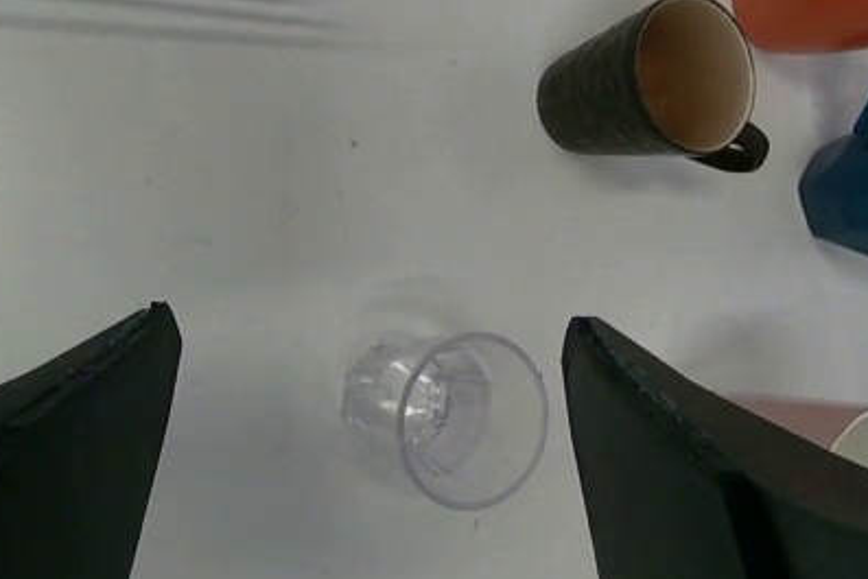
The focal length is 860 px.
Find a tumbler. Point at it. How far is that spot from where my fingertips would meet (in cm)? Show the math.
Where the fingertips would meet: pixel (367, 332), depth ≈ 14.9 cm
Tumbler: pixel (449, 414), depth ≈ 38.4 cm
Ahead = object depth − fingertip depth = 38.4 − 14.9 = 23.5 cm
Right of the fingertips ≈ 2.7 cm
Down from the fingertips ≈ 6.5 cm
Distance = √(ahead² + right² + down²) = √(23.5² + 2.7² + 6.5²) = 24.5 cm
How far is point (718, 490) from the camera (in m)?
0.078
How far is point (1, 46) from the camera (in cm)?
30.8
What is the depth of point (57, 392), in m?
0.104
